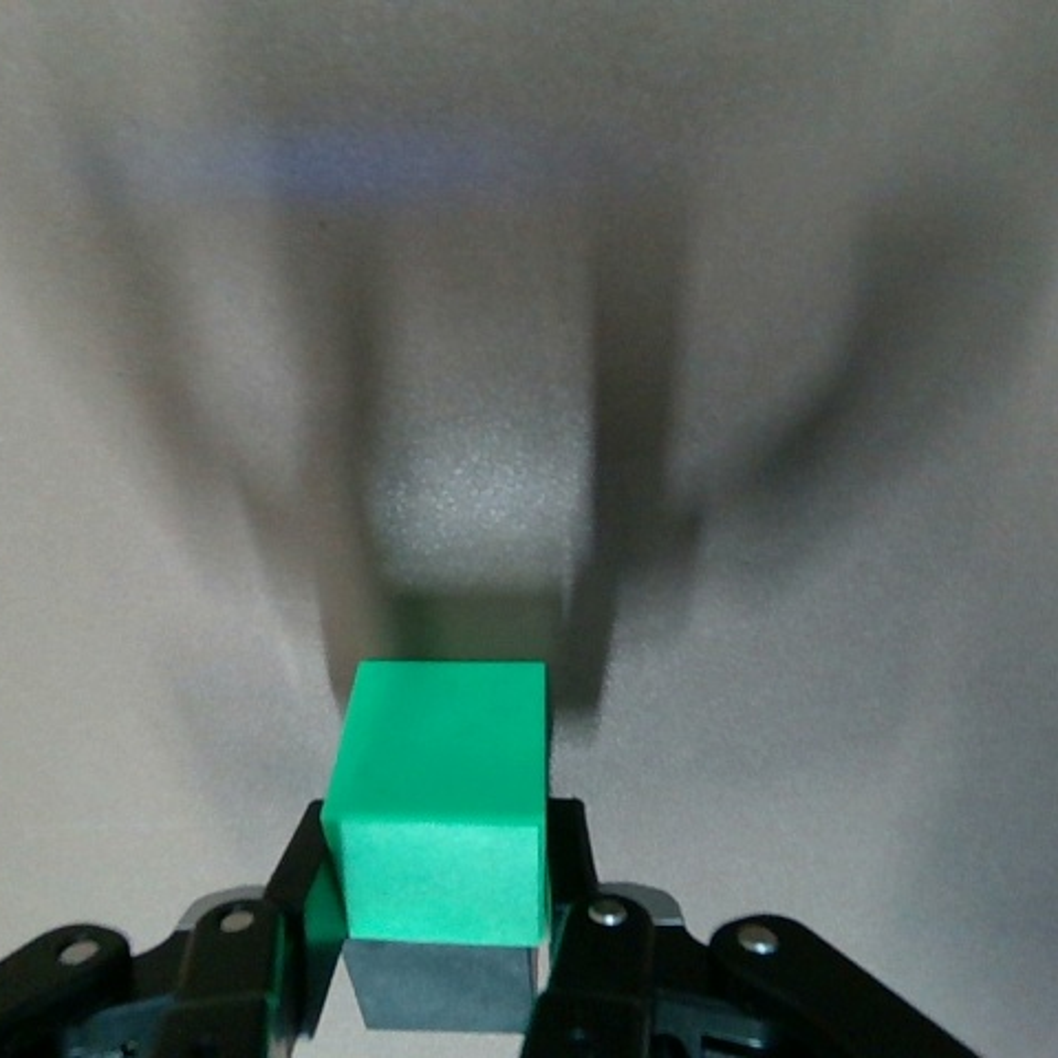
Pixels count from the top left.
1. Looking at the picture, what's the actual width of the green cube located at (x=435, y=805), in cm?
3.5 centimeters
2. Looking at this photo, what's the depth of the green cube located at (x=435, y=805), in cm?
13.3 centimeters
